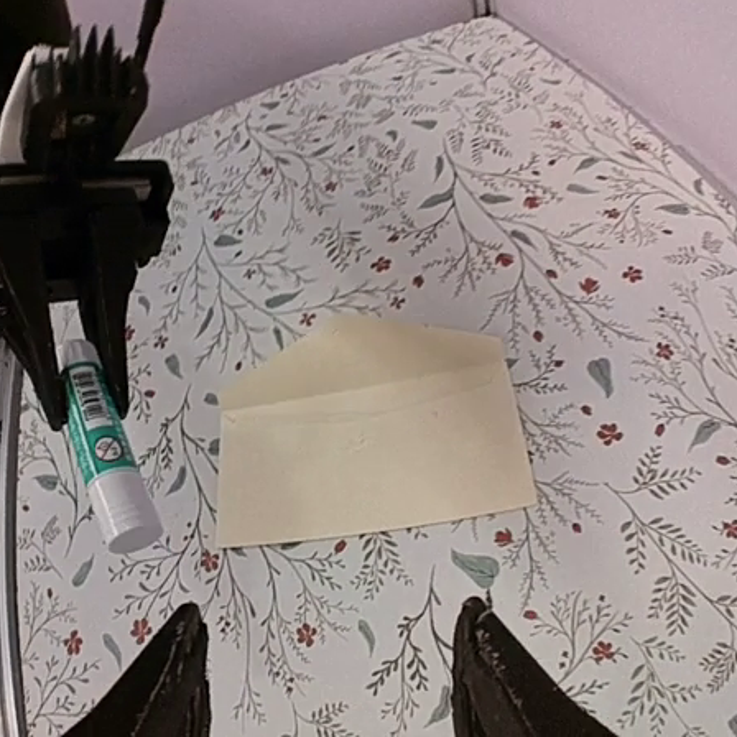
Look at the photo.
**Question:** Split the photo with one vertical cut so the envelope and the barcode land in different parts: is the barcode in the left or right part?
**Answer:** left

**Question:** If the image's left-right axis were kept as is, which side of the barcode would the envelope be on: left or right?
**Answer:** right

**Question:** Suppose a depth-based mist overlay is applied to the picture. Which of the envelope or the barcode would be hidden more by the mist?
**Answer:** the envelope

